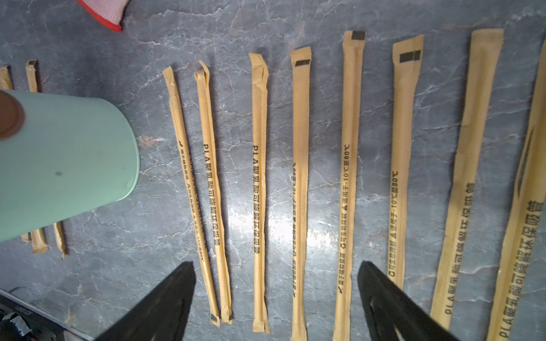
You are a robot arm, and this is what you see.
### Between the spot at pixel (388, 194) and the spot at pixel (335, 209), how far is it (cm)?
The distance of the spot at pixel (335, 209) from the spot at pixel (388, 194) is about 3.8 cm.

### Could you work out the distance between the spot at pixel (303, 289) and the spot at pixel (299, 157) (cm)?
The segment joining the spot at pixel (303, 289) and the spot at pixel (299, 157) has a length of 10.9 cm.

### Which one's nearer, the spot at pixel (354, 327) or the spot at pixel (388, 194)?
Between the spot at pixel (354, 327) and the spot at pixel (388, 194), the lens is nearest to the spot at pixel (388, 194).

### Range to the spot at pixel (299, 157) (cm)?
The range from the camera to the spot at pixel (299, 157) is 14.5 cm.

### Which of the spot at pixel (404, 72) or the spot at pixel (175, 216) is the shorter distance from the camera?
In this photo, of the spot at pixel (404, 72) and the spot at pixel (175, 216), the one closer to the camera is the spot at pixel (404, 72).

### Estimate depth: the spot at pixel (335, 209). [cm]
The scene depth at the spot at pixel (335, 209) is 14.8 cm.

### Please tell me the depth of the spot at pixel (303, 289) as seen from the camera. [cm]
The scene depth at the spot at pixel (303, 289) is 16.8 cm.

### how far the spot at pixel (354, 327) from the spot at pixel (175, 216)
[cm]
Between the spot at pixel (354, 327) and the spot at pixel (175, 216), the distance is 19.0 cm.

